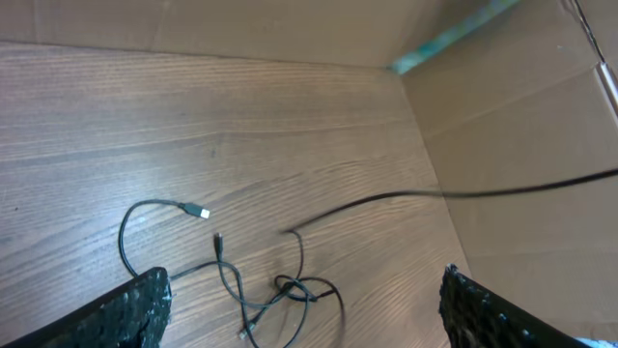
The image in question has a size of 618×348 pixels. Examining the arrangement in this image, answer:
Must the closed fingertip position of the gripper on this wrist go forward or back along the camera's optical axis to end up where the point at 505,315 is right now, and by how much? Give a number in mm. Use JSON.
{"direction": "back", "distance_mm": 29}

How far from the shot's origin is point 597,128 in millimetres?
667

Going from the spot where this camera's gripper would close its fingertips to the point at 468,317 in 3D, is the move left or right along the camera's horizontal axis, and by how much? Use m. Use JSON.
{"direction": "right", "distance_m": 0.042}

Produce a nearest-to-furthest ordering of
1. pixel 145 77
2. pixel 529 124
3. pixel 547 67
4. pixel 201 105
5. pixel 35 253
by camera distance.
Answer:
pixel 35 253
pixel 145 77
pixel 201 105
pixel 547 67
pixel 529 124

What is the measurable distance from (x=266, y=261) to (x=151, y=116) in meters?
0.31

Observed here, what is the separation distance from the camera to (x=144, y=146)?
479mm

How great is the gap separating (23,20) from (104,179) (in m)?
0.22

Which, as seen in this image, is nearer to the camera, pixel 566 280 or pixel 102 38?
pixel 102 38

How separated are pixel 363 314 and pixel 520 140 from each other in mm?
575

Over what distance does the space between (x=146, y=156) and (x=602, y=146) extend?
0.90 m

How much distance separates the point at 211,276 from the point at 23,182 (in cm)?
27.1

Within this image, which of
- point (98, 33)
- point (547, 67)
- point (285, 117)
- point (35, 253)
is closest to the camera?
point (35, 253)

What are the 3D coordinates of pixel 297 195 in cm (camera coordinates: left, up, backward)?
(2.4, -4.3, -62.9)

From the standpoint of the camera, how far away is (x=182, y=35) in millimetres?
516

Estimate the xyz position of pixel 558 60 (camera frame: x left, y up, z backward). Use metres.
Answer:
(-0.558, 0.255, -0.696)

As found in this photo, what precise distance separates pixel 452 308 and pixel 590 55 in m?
0.84

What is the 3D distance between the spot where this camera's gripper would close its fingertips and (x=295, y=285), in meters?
0.50

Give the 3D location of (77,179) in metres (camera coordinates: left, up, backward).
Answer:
(0.311, -0.007, -0.416)

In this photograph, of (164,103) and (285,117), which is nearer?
(164,103)

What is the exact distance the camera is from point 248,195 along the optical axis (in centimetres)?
56.2

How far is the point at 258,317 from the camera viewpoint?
51.1 cm

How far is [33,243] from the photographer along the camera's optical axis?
373 mm

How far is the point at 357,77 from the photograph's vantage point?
85.7 centimetres

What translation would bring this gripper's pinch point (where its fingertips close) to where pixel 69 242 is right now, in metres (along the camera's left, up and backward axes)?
(0.304, -0.052, -0.297)

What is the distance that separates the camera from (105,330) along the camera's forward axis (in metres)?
0.07

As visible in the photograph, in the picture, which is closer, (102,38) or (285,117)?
(102,38)

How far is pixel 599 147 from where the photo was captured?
671 millimetres
